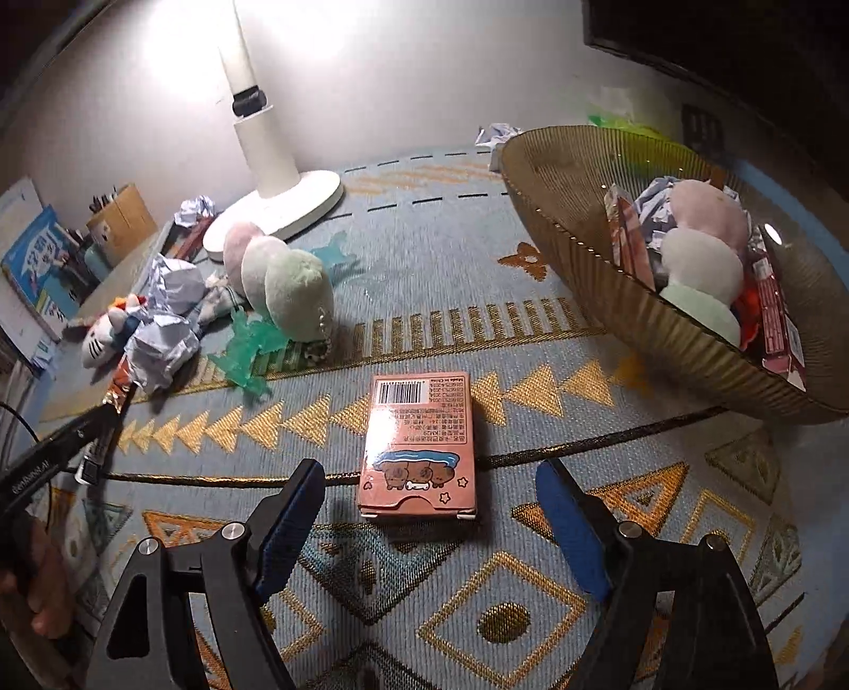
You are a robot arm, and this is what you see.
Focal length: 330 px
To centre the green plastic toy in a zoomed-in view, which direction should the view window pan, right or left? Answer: left
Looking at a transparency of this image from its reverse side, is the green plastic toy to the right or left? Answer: right
